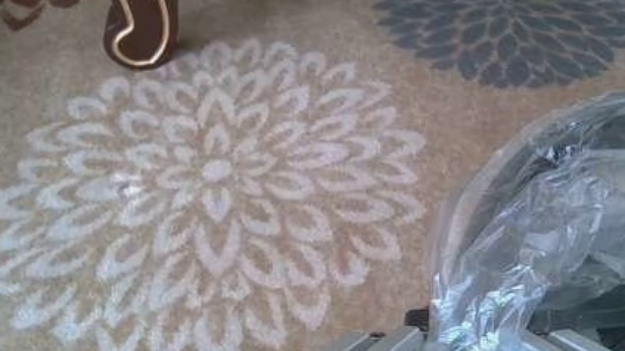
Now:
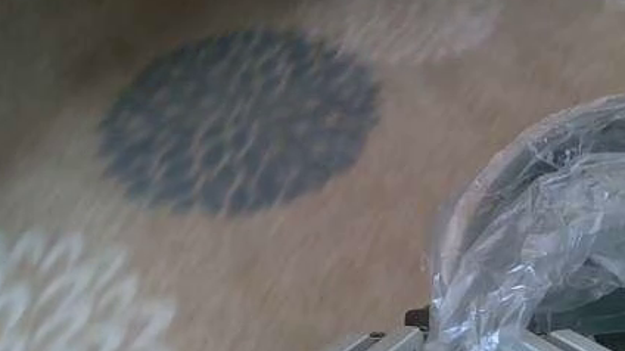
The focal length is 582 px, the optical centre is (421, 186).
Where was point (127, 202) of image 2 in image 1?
[397, 49]
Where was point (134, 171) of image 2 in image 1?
[405, 27]
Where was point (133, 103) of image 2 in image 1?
out of view
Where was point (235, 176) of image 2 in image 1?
[491, 53]
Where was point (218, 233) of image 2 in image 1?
[470, 94]
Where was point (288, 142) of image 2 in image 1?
[542, 39]
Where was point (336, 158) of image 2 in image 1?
[585, 64]
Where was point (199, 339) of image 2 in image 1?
[443, 169]
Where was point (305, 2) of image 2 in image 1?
out of view
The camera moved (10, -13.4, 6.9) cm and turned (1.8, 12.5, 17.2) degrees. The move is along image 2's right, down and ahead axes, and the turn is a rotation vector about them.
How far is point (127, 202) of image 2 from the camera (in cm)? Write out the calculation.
In image 1: (397, 49)
Lens distortion: small
Corrected for the turn = (397, 49) rotated by (-1.8, -12.5, -17.2) degrees = (230, 96)
Parallax in y = 96 - 202 = -106 px
Pixels from centre = 96 - 186 = -90 px
Depth = (focal length × move down - pixels from centre × move ahead) / parallax = (582 × (-13.4) - (-90) × 6.9) / (-106) = (-7798.8 - (-621)) / (-106) = -7177.8 / (-106) = 67.7 cm
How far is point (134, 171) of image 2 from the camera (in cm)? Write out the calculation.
In image 1: (405, 27)
Lens distortion: small
Corrected for the turn = (405, 27) rotated by (-1.8, -12.5, -17.2) degrees = (232, 72)
Parallax in y = 72 - 171 = -99 px
Pixels from centre = 72 - 186 = -114 px
Depth = (focal length × move down - pixels from centre × move ahead) / parallax = (582 × (-13.4) - (-114) × 6.9) / (-99) = (-7798.8 - (-786.6)) / (-99) = -7012.2 / (-99) = 70.8 cm
